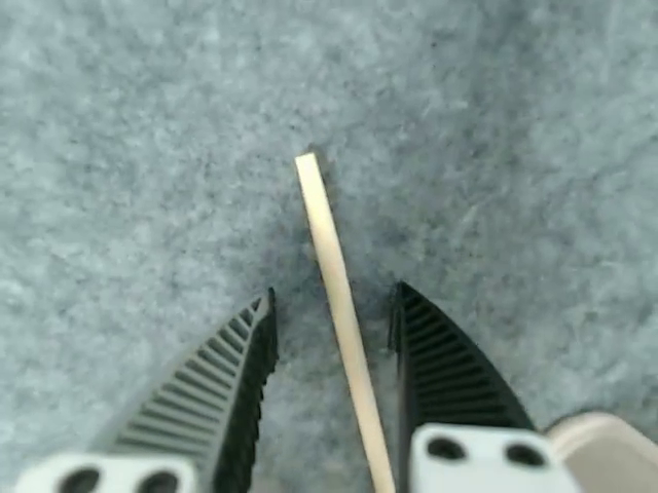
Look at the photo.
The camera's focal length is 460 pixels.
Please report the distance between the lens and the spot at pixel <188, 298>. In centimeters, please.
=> 13.0 centimeters, roughly.
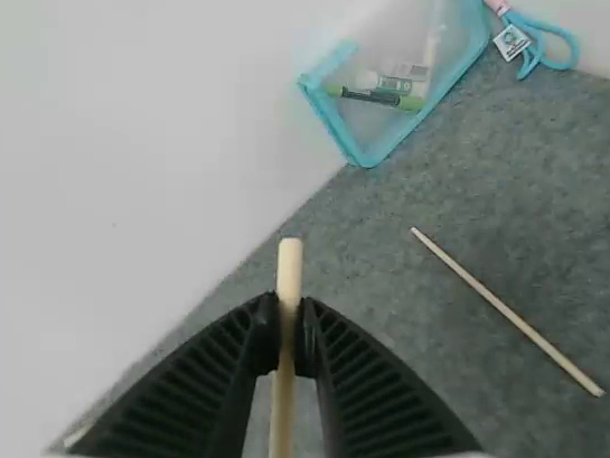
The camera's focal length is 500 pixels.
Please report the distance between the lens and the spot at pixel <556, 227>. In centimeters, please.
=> 40.7 centimeters, roughly.
